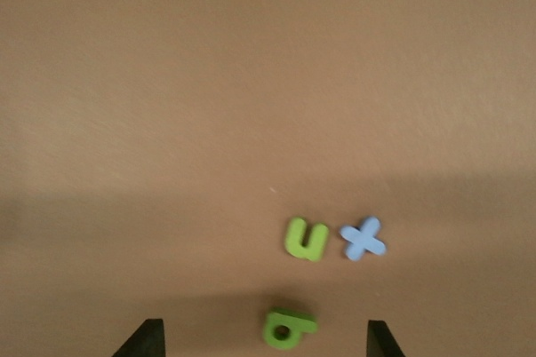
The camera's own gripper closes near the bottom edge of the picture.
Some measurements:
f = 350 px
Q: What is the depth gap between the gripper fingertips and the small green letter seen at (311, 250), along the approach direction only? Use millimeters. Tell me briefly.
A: The small green letter seen at (311, 250): 51 millimeters.
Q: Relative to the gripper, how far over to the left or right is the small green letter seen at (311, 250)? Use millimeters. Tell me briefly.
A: 25 millimeters right, more or less.
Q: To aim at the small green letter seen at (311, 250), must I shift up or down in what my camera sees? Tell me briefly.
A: Up, in its own frame.
